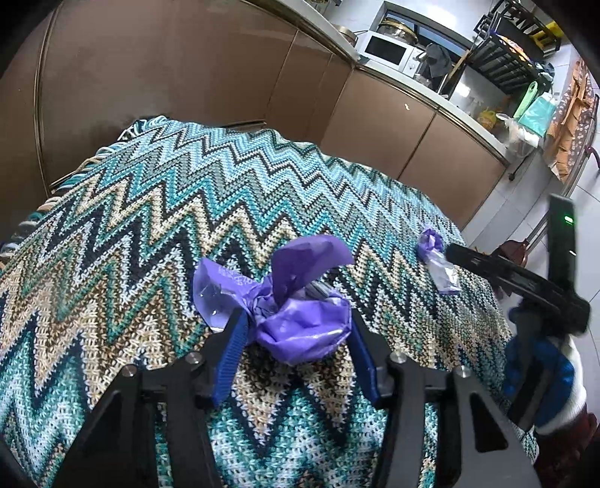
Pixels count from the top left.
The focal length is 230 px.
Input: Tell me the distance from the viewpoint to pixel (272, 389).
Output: It's 0.106 meters away.
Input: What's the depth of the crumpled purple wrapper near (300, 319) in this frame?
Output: Depth: 0.099 meters.
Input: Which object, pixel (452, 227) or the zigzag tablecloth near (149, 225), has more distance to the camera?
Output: Probably pixel (452, 227).
